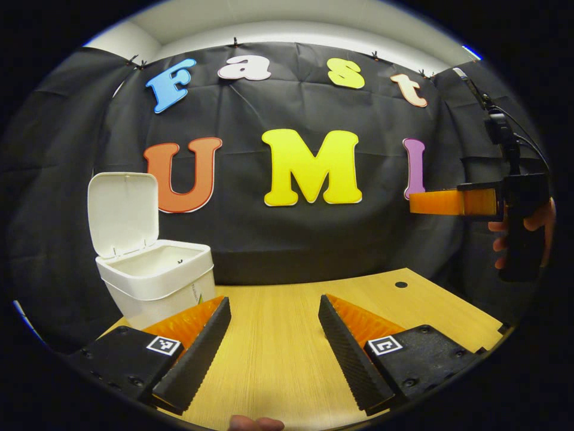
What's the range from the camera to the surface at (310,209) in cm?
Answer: Depth: 63 cm.
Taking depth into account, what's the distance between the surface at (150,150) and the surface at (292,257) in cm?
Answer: That's roughly 71 cm.
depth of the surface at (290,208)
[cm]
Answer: That's 63 cm.
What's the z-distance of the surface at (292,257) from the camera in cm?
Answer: Somewhere near 64 cm.
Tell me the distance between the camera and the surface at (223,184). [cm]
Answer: 60 cm from the camera.
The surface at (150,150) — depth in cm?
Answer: Looks like 56 cm.
